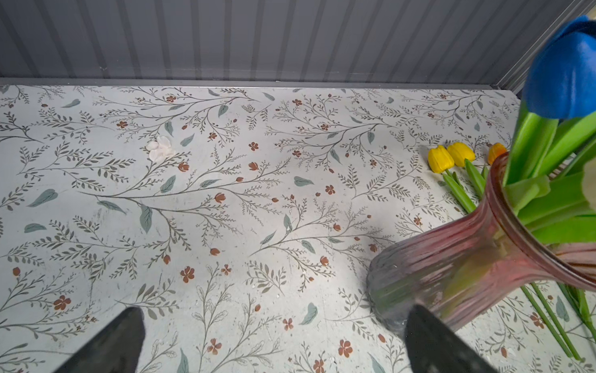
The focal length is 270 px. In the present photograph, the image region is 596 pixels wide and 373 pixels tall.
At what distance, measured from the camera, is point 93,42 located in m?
0.400

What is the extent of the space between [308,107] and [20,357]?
0.498 m

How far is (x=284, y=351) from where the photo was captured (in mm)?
306

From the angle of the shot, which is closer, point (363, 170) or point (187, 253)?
point (187, 253)

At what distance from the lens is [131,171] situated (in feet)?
1.209

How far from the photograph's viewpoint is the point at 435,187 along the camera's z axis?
48.9 cm

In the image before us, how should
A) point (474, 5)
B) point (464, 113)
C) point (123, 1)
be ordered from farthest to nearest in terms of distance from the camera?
point (464, 113) → point (474, 5) → point (123, 1)

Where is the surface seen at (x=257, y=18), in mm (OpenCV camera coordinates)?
(-71, -275, 447)

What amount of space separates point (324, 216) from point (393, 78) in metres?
0.412

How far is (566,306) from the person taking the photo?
0.431m

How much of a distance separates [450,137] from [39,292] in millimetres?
685

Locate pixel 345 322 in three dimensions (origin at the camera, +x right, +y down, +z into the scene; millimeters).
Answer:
(54, 150, 339)

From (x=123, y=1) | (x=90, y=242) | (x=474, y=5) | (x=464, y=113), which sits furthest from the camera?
(x=464, y=113)

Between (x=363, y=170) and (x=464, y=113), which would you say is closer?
(x=363, y=170)

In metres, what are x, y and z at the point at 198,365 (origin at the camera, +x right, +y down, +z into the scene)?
(-0.103, 0.170, 0.279)

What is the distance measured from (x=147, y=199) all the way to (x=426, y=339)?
360 mm

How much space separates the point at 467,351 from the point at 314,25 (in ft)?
1.704

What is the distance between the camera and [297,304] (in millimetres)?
335

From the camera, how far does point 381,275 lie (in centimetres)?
33.0

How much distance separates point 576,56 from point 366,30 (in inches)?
17.97

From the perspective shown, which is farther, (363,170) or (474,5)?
(474,5)

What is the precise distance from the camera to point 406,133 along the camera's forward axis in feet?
1.793

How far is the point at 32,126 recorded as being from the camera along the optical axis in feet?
1.188
